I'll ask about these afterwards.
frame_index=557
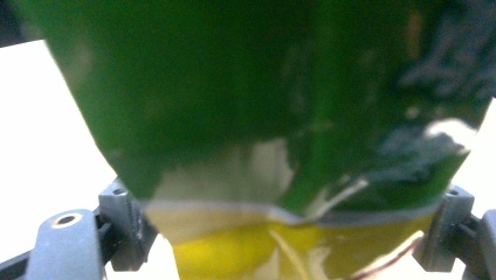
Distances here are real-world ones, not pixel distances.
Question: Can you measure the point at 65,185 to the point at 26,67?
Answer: 348 mm

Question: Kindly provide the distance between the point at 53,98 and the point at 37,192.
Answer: 185 mm

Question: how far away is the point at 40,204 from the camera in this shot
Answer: 170 mm

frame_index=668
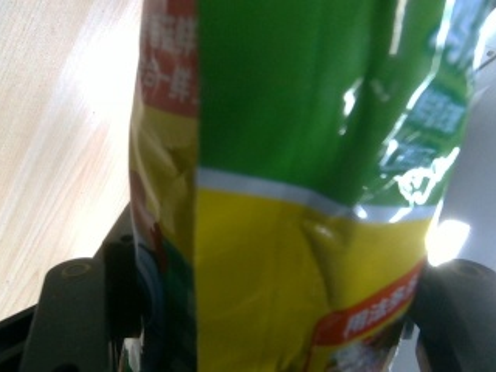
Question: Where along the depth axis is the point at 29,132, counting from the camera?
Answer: 201 mm

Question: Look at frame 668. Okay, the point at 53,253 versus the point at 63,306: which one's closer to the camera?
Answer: The point at 63,306

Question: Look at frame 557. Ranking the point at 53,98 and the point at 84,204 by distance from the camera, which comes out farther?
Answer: The point at 53,98

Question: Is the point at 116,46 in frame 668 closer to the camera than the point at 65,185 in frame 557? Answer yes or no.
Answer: No

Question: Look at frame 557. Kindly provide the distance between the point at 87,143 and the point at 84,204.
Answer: 83 mm

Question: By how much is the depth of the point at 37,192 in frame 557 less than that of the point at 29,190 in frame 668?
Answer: 45 mm

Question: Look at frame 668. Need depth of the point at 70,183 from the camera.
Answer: 265 mm

